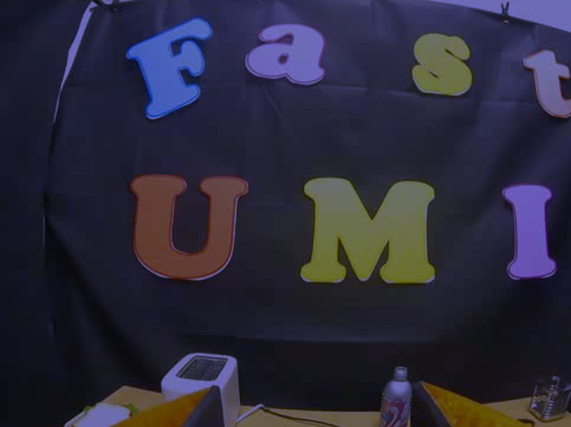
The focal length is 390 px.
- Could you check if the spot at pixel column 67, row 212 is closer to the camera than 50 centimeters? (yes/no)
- No.
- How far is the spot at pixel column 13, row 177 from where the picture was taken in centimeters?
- Looks like 82.0 centimeters.
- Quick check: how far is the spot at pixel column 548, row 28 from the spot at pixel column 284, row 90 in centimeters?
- About 101.6 centimeters apart.
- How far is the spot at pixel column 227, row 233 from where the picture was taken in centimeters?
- Estimated at 95.3 centimeters.
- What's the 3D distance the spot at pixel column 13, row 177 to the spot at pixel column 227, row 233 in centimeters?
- roughly 62.5 centimeters
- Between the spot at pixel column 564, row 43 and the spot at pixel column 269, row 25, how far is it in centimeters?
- Straight line: 104.4 centimeters.
